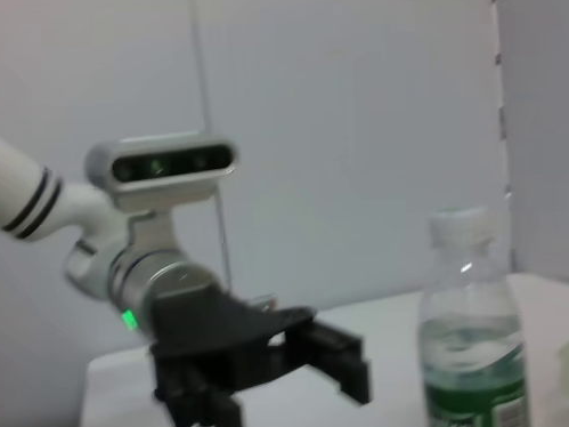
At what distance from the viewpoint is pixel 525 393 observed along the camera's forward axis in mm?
403

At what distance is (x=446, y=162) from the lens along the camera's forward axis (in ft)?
3.140

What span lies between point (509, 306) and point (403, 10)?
1.981 ft

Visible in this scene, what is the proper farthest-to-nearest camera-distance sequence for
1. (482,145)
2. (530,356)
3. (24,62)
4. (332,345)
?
(482,145) → (24,62) → (530,356) → (332,345)

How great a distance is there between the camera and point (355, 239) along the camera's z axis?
0.940 m

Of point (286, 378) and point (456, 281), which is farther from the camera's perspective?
point (286, 378)

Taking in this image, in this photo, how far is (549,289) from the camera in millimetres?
886

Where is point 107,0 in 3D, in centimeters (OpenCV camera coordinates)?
(-20.8, -25.1, 82.0)

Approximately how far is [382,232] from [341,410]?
38.8cm

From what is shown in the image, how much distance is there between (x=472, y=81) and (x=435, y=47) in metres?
0.072

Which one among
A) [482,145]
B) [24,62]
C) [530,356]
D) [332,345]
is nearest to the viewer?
[332,345]

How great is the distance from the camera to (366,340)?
0.778 m

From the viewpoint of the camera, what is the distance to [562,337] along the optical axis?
707mm

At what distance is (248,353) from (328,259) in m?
0.556

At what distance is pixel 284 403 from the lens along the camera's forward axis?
631 millimetres

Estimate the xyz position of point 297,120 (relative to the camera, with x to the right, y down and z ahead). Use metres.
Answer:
(0.016, -0.121, 0.900)

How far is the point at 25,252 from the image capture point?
0.828m

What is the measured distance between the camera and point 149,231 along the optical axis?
19.52 inches

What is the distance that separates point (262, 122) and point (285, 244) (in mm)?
164

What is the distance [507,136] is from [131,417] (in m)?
0.627

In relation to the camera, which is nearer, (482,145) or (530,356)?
(530,356)

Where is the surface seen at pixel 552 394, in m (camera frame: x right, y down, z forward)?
(0.220, 0.149, 0.577)
